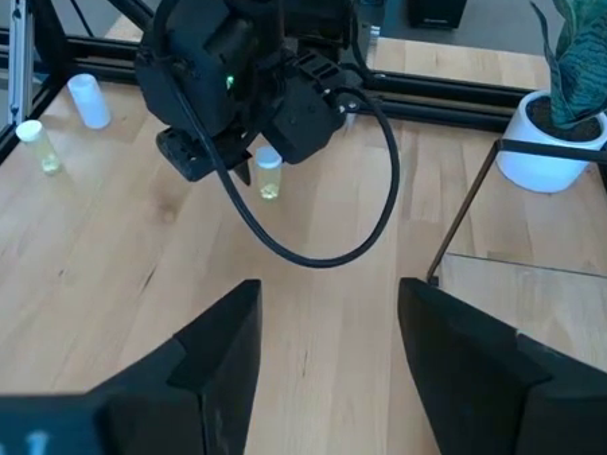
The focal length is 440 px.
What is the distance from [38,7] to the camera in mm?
541

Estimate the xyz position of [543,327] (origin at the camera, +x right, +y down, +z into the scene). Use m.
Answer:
(0.198, 0.083, 0.360)

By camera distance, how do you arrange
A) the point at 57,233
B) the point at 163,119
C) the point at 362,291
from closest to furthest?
the point at 163,119 < the point at 362,291 < the point at 57,233

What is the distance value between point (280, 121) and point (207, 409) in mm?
294

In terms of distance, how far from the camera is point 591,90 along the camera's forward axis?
41.0 cm

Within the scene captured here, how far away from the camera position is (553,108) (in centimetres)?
46.9

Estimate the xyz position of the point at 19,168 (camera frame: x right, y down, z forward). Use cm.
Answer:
(-34.2, -7.0, 51.1)

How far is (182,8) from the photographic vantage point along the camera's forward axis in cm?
24.6

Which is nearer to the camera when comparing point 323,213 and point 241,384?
point 241,384

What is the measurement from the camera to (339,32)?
486 mm

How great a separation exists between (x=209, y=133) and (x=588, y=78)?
0.35 meters

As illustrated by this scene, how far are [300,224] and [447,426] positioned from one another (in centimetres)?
39.1

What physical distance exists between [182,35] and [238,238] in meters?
0.25

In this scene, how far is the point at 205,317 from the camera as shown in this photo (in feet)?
0.26

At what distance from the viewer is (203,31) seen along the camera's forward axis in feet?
0.83

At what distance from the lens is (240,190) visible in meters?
0.50

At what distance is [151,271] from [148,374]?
0.40m

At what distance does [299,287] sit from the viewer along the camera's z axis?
427 millimetres

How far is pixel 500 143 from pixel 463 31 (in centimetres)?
236.3

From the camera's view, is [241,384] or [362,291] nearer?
[241,384]

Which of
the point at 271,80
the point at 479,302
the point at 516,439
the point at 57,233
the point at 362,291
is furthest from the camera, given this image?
the point at 57,233

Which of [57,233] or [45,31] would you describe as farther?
[45,31]

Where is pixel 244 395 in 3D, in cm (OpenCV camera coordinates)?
(-1.1, 3.1, 8.0)
